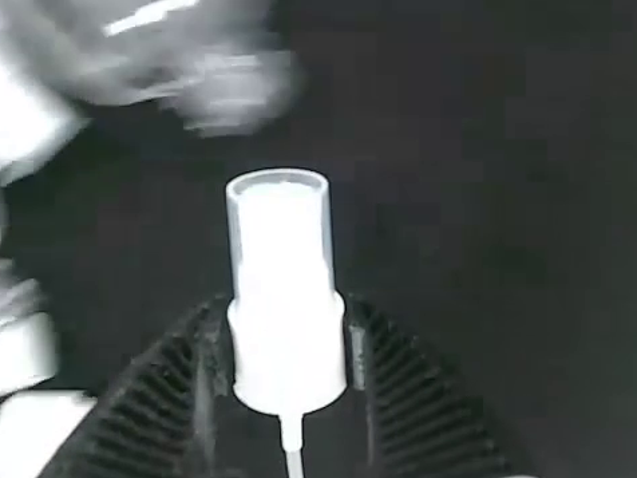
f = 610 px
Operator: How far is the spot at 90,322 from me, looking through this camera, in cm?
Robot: It's roughly 16.0 centimetres from the lens.
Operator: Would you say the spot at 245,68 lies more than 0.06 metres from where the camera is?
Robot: yes
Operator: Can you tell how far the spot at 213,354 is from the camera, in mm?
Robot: Depth: 123 millimetres.
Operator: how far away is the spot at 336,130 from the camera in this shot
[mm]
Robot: 155 millimetres or so.
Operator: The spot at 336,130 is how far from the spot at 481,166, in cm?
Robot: Estimated: 4.3 centimetres.
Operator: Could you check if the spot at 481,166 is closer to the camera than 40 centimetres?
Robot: yes
